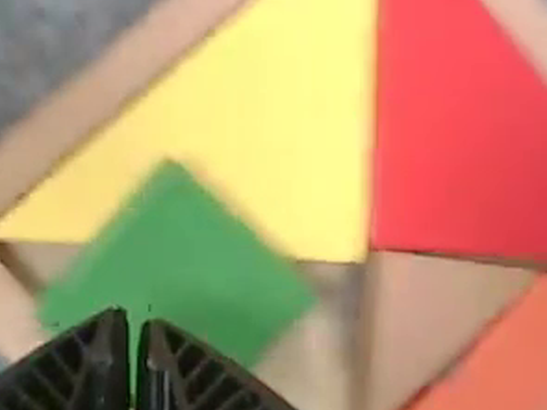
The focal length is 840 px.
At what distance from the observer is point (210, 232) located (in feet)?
0.501

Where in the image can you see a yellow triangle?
(234,97)

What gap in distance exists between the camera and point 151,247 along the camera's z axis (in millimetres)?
150

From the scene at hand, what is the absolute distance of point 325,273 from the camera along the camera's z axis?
0.542 feet

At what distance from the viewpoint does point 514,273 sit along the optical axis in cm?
16.9

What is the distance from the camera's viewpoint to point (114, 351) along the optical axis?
115mm

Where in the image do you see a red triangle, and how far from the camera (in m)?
(475, 134), 0.168 m

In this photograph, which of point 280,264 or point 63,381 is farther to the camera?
point 280,264

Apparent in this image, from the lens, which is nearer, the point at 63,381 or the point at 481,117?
the point at 63,381

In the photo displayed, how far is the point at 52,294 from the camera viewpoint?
14.6cm

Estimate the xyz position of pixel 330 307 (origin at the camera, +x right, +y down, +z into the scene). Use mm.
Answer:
(11, 20, 166)

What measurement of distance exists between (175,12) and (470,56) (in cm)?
5.7

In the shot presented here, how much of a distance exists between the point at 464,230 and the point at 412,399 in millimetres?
33

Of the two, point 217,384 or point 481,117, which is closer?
point 217,384

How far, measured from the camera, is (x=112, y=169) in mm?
150

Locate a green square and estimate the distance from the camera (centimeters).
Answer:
(175, 266), 15.1 centimeters

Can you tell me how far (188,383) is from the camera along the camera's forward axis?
0.365 feet

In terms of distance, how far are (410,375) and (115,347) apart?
0.223 feet

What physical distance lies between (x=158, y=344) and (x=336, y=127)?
0.061 m

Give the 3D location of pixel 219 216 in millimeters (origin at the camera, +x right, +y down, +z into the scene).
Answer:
(-10, 2, 153)
